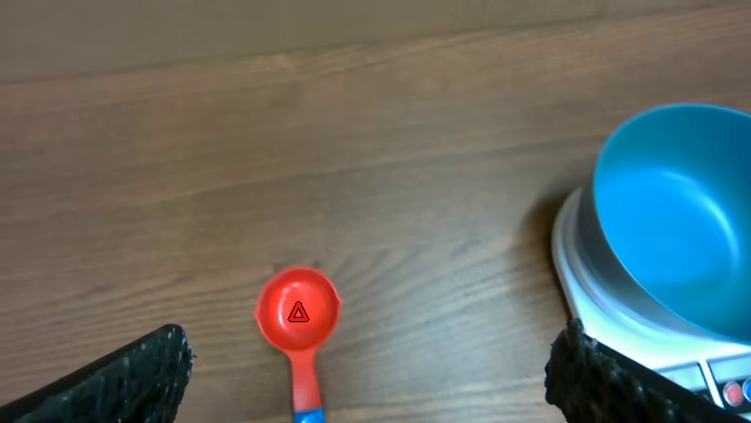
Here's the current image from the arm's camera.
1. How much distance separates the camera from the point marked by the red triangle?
311 mm.
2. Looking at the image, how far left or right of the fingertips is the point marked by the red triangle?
Left: 63 mm.
